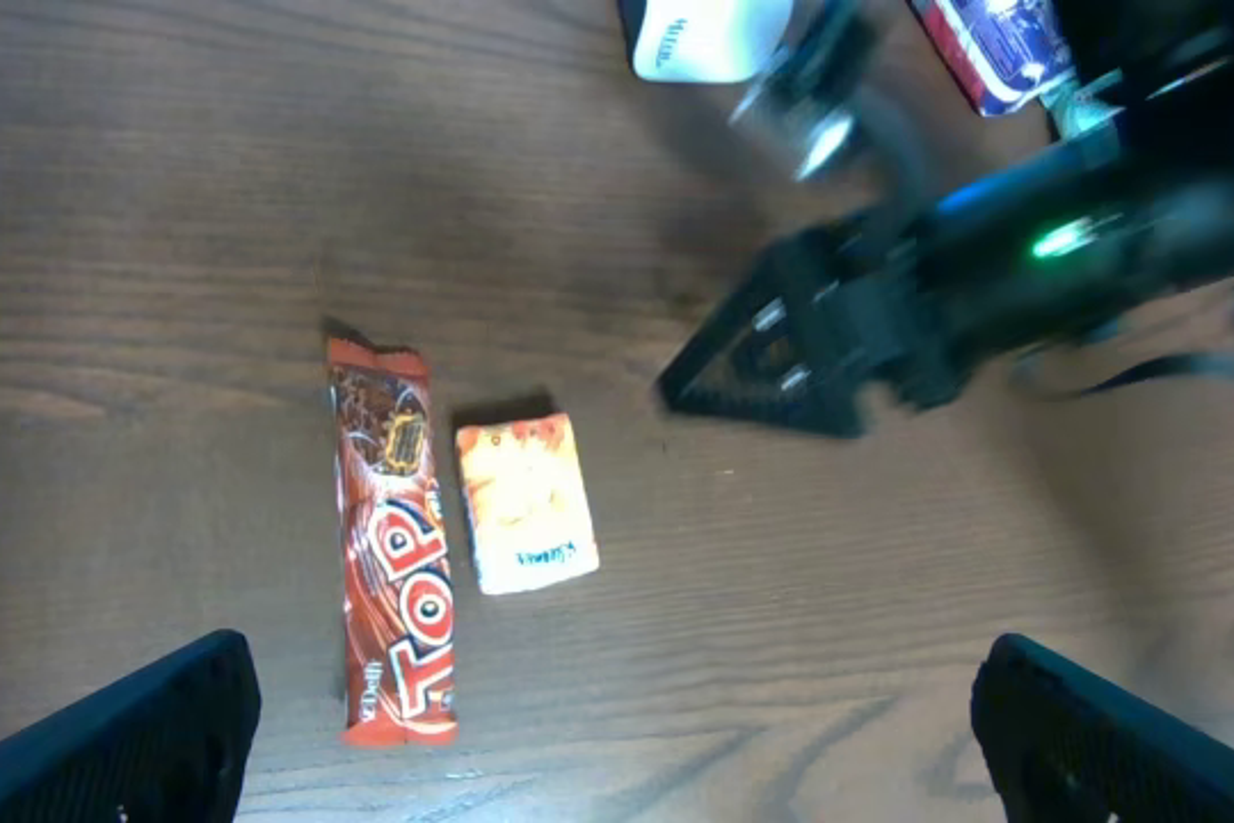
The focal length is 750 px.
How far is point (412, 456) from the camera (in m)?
0.332
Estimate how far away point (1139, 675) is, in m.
0.434
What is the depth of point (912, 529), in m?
0.418
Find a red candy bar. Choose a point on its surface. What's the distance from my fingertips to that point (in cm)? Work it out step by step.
Where the fingertips would meet: pixel (605, 676), depth ≈ 9.5 cm
Red candy bar: pixel (394, 549), depth ≈ 32.2 cm
Ahead = object depth - fingertip depth = 32.2 - 9.5 = 22.7 cm
Right of the fingertips ≈ -9.4 cm
Down from the fingertips ≈ 2.5 cm
Total distance = √(ahead² + right² + down²) = √(22.7² + (-9.4)² + 2.5²) = 24.7 cm
